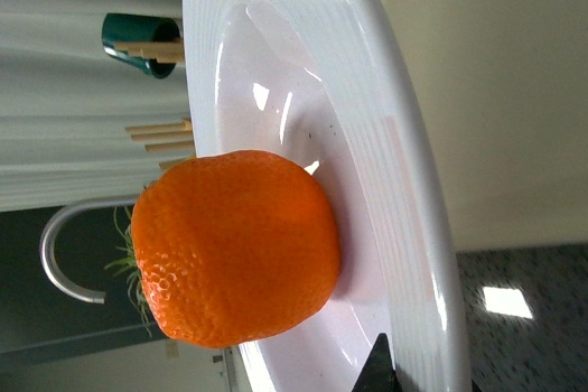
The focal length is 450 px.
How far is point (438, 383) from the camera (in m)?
0.07
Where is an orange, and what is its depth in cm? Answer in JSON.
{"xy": [235, 233], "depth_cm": 13.3}
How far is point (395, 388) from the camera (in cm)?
8.2
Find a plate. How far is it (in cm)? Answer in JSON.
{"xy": [297, 74], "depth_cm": 15.3}
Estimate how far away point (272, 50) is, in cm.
14.9
